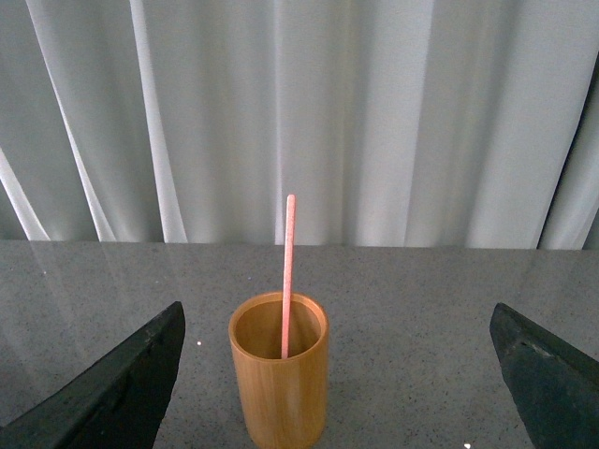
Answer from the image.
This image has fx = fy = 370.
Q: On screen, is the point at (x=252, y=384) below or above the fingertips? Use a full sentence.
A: In the photo, the point at (x=252, y=384) is below the fingertips.
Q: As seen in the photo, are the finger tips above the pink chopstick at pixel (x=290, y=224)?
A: No.
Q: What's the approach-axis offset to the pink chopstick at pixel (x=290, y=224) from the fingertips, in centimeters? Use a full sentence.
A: Looking down the gripper's axis, the fingertips are behind the pink chopstick at pixel (x=290, y=224) by 21.4 cm.
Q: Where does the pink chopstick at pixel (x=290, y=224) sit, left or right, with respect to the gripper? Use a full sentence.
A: In this image, the pink chopstick at pixel (x=290, y=224) sits on the gripper's left.
